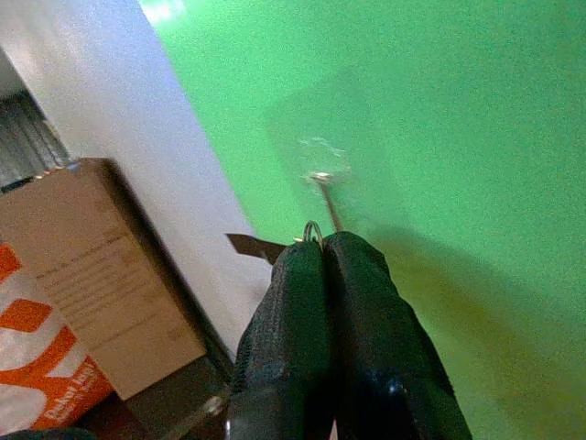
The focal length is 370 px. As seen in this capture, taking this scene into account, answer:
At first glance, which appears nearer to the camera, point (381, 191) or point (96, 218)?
point (381, 191)

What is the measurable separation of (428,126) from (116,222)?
0.627 meters

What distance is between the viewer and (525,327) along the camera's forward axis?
0.262 feet

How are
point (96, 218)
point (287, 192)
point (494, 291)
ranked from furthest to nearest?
point (96, 218) → point (287, 192) → point (494, 291)

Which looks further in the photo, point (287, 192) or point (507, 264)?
point (287, 192)

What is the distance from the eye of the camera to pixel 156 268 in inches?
25.64

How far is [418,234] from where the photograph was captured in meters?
0.093

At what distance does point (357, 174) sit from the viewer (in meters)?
0.101

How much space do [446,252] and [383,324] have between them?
0.035 metres

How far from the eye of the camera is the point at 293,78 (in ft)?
0.332

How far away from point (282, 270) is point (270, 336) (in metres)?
0.020

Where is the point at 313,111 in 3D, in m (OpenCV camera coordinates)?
(0.006, -0.029, 0.102)

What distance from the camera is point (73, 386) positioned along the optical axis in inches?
25.91

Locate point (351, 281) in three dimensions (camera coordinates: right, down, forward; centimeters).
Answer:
(1.2, 1.3, 7.5)

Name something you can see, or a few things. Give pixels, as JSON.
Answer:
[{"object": "small metal key ring", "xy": [312, 229]}, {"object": "clear hook", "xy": [320, 174]}]

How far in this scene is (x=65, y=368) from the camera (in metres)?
0.651

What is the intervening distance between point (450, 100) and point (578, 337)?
0.052 metres

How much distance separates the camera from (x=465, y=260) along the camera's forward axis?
8.4 centimetres
